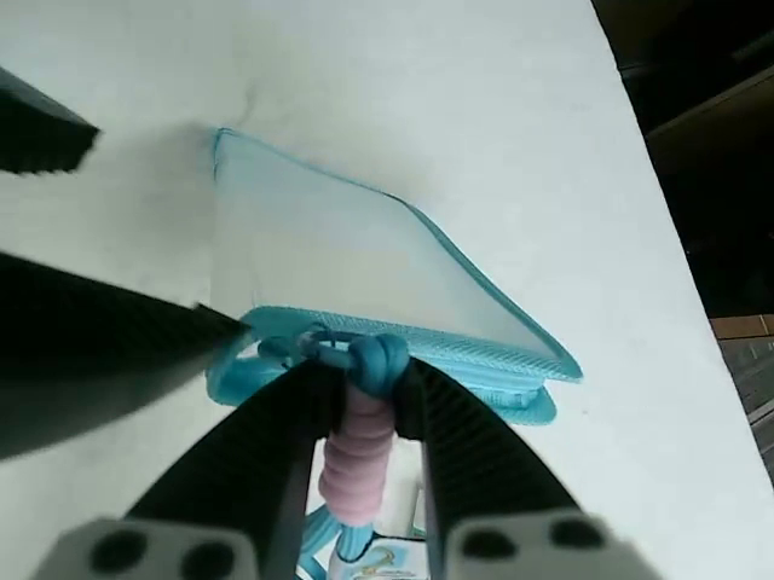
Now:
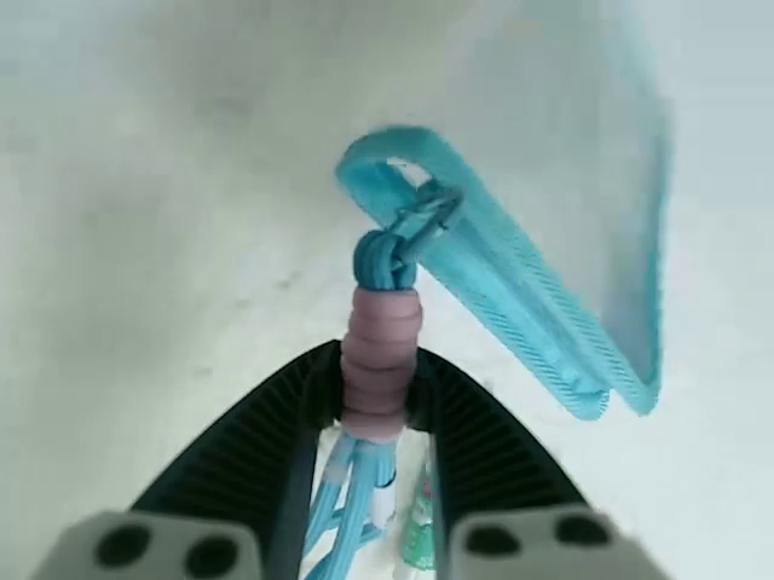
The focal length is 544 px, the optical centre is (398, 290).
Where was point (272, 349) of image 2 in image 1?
hidden
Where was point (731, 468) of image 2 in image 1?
[682, 493]
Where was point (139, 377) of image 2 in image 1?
[162, 453]
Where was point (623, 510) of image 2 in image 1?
hidden
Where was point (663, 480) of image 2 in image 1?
[626, 509]
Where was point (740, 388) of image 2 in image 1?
[675, 420]
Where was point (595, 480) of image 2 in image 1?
hidden
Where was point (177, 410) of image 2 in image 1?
hidden
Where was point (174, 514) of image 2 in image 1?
on the gripper
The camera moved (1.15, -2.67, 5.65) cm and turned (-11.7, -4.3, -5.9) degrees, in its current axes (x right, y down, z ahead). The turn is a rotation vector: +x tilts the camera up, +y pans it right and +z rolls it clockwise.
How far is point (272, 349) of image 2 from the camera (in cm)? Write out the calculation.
Same point in image 1: hidden, so can't triangulate
Estimated depth ≈ 26.6 cm
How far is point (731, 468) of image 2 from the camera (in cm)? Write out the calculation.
Same point in image 1: (682, 493)
Lens distortion: small
Corrected for the turn = (682, 493) rotated by (11.7, 4.3, 5.9) degrees = (701, 409)
Disparity in y = 409 − 468 = -59 px
Pixels from centre = 409 − 290 = 119 px
Depth = (focal length × move down − pixels from centre × move ahead) ÷ disparity = (544 × (-2.67) − 119 × 5.65) ÷ (-59) = (-1452.48 − 672.35) ÷ (-59) = -2124.83 ÷ (-59) = 36.0 cm
